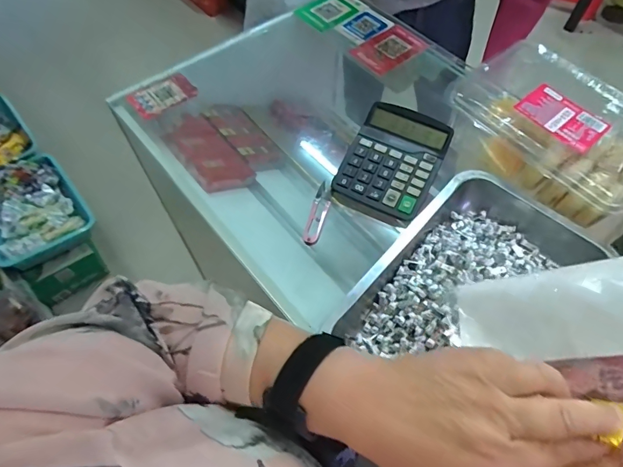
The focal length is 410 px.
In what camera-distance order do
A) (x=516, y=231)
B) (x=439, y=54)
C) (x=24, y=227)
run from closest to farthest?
1. (x=516, y=231)
2. (x=439, y=54)
3. (x=24, y=227)

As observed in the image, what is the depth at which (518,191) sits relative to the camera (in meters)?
0.504

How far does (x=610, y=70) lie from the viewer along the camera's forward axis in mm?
1876

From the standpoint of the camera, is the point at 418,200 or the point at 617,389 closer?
the point at 617,389

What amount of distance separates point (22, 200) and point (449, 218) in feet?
5.422

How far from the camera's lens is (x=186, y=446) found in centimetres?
22.7

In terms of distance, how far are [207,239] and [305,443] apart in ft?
2.699

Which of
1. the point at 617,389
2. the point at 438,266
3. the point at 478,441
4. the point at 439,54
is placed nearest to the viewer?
the point at 478,441

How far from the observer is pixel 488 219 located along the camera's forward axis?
19.99 inches

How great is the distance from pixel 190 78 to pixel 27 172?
1.236 meters

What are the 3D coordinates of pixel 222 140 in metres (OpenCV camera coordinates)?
(-0.144, -0.152, 0.670)

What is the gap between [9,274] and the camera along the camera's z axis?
1340mm

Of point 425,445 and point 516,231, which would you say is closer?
point 425,445

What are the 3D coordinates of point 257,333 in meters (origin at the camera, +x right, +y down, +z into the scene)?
(-0.037, 0.070, 0.281)

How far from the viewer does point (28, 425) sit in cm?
18.8

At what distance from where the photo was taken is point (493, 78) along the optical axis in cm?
52.0

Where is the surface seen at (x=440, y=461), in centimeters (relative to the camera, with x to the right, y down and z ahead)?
(7.2, 12.7, 22.2)

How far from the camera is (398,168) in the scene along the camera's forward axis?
1.729ft

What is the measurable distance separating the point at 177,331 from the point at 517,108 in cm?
46.7

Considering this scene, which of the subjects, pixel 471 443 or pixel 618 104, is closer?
pixel 471 443

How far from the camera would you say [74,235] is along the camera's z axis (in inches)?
55.34

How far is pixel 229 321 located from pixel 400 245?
22.8 cm

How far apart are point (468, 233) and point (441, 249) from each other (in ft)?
0.164
